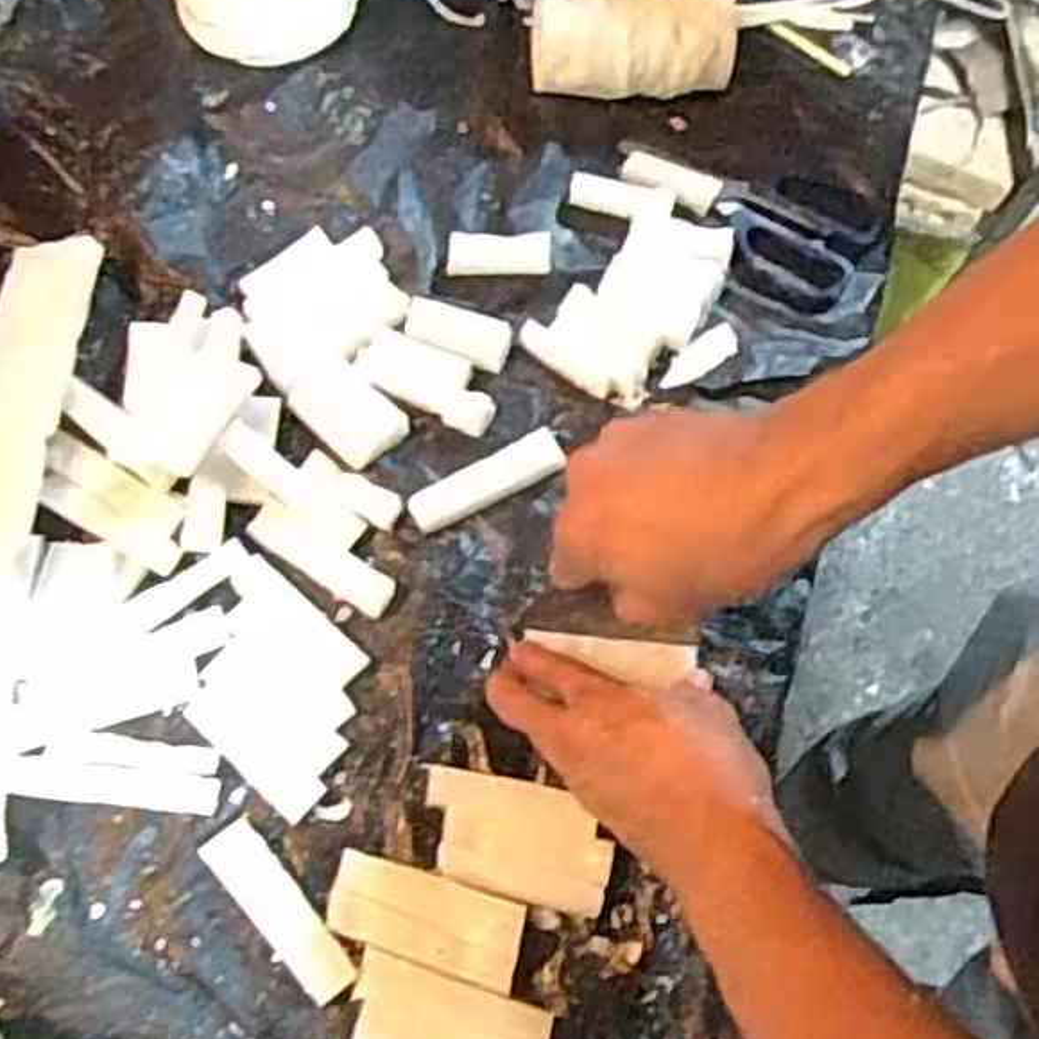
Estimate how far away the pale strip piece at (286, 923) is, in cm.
55.9
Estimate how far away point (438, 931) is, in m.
0.552
